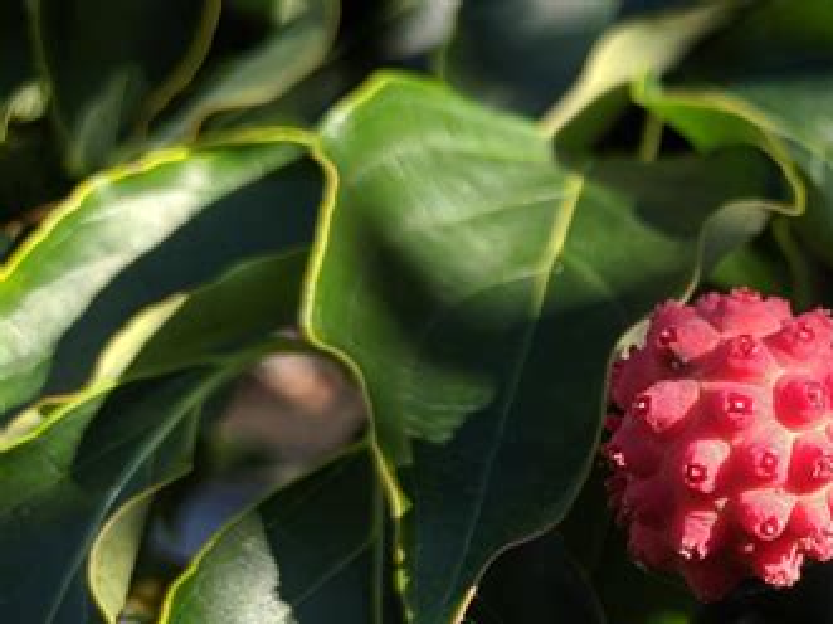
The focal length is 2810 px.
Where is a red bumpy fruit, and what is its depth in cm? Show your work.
Pixel: (743, 441)
Endpoints: (728, 592), (756, 293)
Apparent size = √((756 - 728)² + (592 - 293)²) = 300 px
True size ≈ 2.2 cm
Depth = focal length · true size / apparent size = 2810 · 2.2 / 300 = 20.6 cm
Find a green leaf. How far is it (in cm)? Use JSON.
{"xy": [494, 313], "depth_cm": 21.5}
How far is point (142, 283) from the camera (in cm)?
22.9
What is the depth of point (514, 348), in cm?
21.1
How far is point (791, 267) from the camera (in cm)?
23.7
